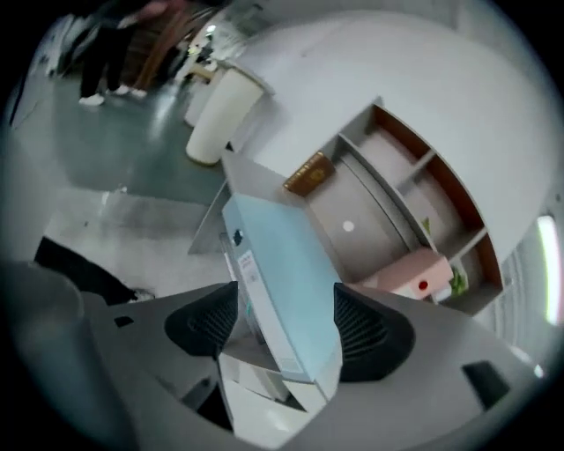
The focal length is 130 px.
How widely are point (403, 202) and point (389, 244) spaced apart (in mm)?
199

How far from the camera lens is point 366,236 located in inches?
20.28

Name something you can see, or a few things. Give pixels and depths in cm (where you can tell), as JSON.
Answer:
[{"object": "file", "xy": [282, 265]}, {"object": "pink box", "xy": [409, 272]}, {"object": "brown book", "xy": [307, 173], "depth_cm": 54.2}, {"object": "grey desk", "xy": [232, 180], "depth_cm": 35.5}]

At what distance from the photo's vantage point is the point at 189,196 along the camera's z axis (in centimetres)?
71.1

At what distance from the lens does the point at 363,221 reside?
0.525m

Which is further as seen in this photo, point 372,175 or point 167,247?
point 167,247

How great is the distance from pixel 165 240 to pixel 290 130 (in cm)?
108.2

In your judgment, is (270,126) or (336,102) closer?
(336,102)

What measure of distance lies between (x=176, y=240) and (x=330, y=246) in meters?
0.917

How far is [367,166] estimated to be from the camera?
18.24 inches

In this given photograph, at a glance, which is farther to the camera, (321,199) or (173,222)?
(173,222)

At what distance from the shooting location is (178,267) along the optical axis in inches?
25.59

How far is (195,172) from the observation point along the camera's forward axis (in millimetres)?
835

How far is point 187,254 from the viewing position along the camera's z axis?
2.404ft

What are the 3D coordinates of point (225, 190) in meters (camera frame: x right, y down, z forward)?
(-0.217, -0.114, 0.459)

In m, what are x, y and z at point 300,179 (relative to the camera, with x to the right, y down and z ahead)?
(0.068, -0.184, 0.558)

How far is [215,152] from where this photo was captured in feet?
2.871

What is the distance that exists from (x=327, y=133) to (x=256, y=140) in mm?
624
